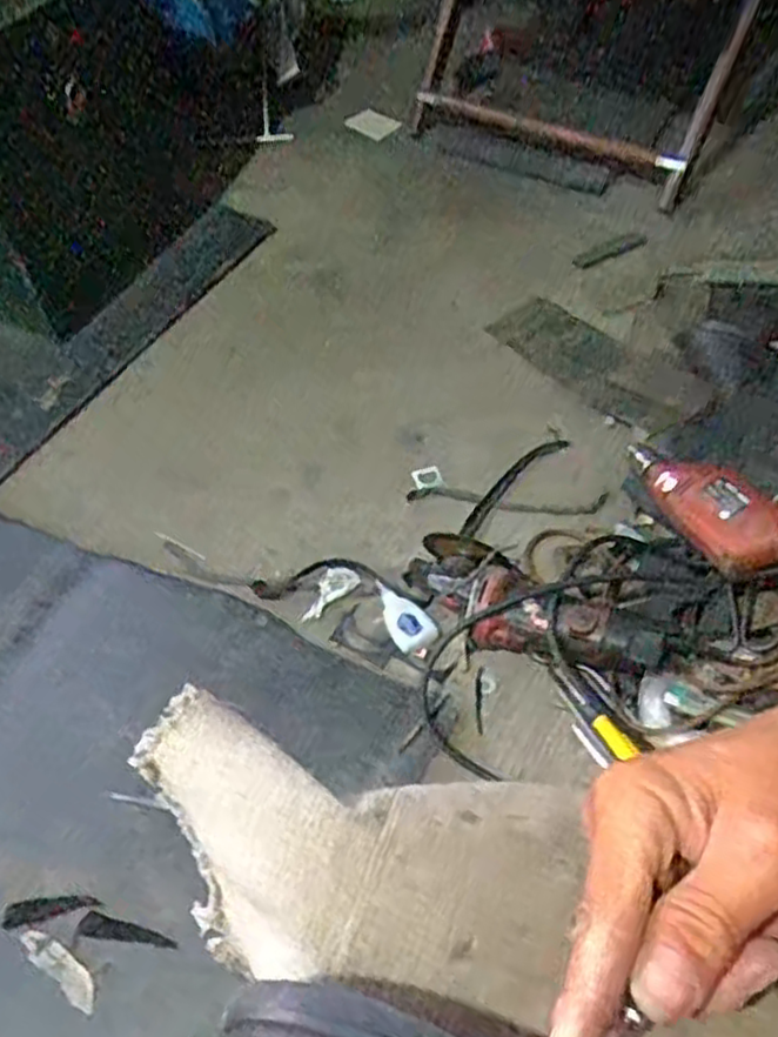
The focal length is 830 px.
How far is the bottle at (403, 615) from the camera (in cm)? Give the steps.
Edge pixels: (375, 584), (431, 645)
Actual span ~ 8.8 cm
Span in the image = sqrt((431 - 375)**2 + (645 - 584)**2) = 83 px
Distance = focal length * actual span / span in the image = 830 * 8.8 / 83 = 88.0 cm
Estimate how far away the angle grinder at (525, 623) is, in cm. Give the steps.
Edge pixels: (414, 559), (655, 670)
Actual span ~ 27.5 cm
Span in the image = sqrt((655 - 414)**2 + (670 - 559)**2) = 265 px
Distance = focal length * actual span / span in the image = 830 * 27.5 / 265 = 86.1 cm
